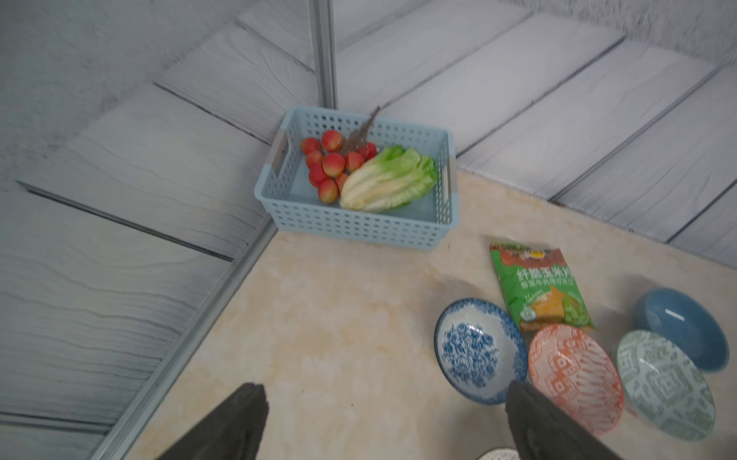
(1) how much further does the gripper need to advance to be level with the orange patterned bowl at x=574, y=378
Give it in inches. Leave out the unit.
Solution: 6.6
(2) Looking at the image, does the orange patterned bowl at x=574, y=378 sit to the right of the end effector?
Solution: Yep.
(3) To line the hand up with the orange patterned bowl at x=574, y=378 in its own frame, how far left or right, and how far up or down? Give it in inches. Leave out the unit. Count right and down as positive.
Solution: [10.6, 8.9]
